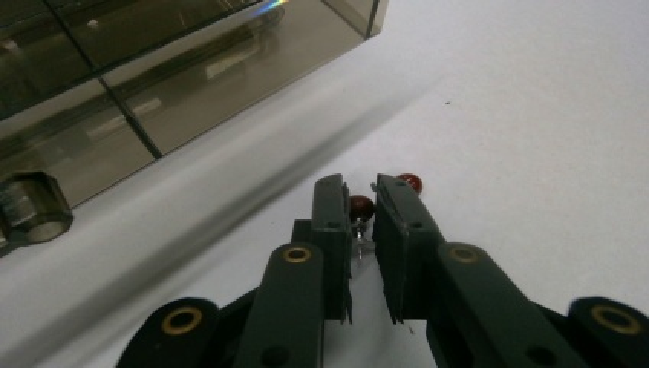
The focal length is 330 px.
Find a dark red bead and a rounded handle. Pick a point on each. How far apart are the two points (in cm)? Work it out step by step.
Dark red bead: pixel (362, 207), depth ≈ 9.5 cm
Rounded handle: pixel (35, 210), depth ≈ 5.9 cm
Difference in the image plane ≈ 6.3 cm
Depth difference = 9.5 - 5.9 = 3.6 cm
Distance = sqrt(difference in the image plane^2 + depth difference^2) = sqrt(6.3^2 + 3.6^2) = 7.3 cm
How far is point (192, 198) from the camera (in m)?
0.116
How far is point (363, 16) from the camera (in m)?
0.095
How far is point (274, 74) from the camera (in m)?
0.089
